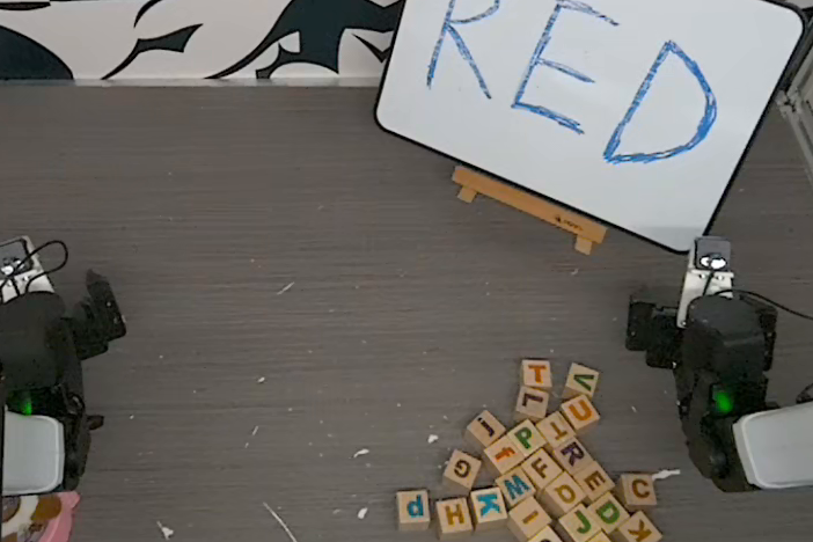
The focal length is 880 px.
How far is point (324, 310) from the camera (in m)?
1.006
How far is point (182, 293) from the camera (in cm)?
102.6
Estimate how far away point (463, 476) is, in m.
0.859
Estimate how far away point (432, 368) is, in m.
0.964
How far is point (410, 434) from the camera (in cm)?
91.4
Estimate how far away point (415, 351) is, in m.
0.974
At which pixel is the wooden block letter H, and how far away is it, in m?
(453, 513), 0.835 m
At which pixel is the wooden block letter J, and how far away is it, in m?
(581, 524), 0.832 m
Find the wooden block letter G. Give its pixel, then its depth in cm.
(460, 471), 85.9 cm
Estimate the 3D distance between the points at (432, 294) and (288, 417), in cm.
22.0
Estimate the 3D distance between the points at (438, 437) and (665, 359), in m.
0.247
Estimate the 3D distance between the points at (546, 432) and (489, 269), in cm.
22.0
